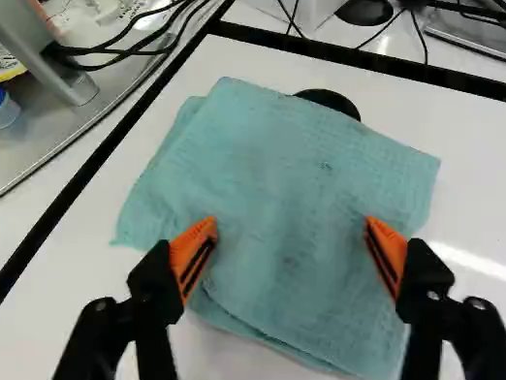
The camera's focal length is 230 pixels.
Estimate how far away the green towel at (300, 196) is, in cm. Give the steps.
True size ≈ 20.1 cm
Endpoints: (242, 335), (337, 110)
Size in pixels = sqrt((337 - 242)^2 + (335 - 110)^2) = 244 px
Depth = focal length * true size / size in pixels = 230 * 20.1 / 244 = 18.9 cm
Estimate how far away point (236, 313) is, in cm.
15.8
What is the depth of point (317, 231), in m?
0.181
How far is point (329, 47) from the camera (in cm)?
30.1
